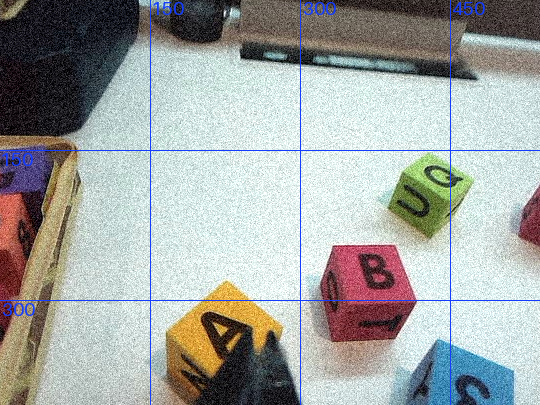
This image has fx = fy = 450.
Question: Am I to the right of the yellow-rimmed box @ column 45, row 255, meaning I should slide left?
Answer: Yes.

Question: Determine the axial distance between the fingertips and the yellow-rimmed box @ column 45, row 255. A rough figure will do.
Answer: 16 centimetres from the fingertips.

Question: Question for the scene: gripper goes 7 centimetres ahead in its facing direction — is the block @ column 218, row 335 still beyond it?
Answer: Yes.

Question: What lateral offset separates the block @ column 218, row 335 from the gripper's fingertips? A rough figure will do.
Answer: Something like 4 centimetres to the left.

